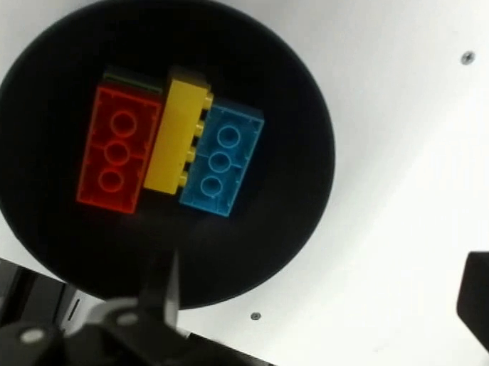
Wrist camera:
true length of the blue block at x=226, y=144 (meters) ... 0.07
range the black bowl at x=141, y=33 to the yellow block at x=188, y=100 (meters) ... 0.05
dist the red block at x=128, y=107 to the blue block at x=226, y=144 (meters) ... 0.06
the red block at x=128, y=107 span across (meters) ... 0.03
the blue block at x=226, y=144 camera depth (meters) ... 0.29
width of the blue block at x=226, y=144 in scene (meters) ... 0.03
